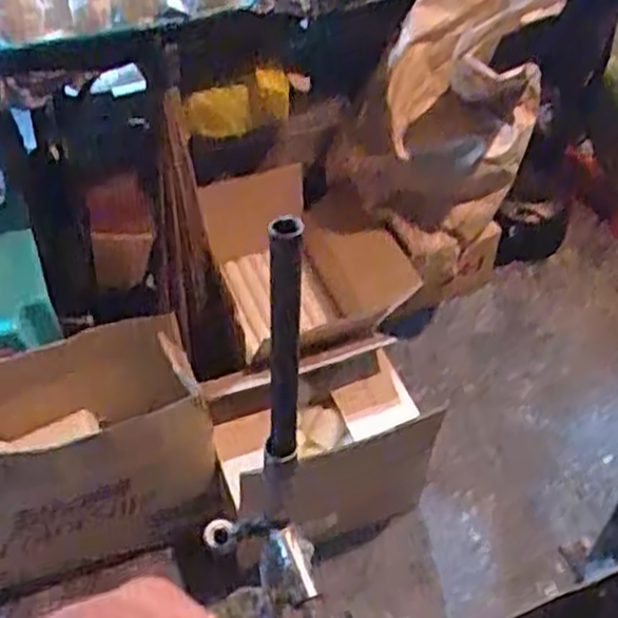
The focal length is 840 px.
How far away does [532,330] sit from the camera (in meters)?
1.792

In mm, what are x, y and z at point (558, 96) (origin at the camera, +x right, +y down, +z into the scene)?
(501, -426, 1659)

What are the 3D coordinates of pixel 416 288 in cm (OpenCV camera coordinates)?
(19.3, -3.7, 150.6)

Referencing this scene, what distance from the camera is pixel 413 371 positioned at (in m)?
1.821

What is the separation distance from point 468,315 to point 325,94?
0.575 meters

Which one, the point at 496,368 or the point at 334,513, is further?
the point at 496,368

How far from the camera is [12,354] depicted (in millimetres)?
1383

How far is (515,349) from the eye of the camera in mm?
1797

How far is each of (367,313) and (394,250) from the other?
0.124 m

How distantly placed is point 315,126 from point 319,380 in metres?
0.478

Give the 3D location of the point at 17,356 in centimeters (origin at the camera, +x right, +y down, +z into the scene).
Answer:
(-47.2, 7.7, 137.1)

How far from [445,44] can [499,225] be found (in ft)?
1.605

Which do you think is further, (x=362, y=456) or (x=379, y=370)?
(x=379, y=370)

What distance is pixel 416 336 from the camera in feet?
5.924

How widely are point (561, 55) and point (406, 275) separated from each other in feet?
1.766

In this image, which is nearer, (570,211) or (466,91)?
(466,91)

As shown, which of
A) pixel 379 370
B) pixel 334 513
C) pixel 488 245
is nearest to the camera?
pixel 334 513

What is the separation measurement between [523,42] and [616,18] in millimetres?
342

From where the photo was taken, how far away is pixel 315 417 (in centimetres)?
152.0

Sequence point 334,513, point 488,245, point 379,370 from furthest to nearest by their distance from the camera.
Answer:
1. point 488,245
2. point 379,370
3. point 334,513

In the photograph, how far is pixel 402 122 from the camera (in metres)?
1.444

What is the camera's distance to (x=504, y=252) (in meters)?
1.770

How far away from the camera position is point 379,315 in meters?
1.511
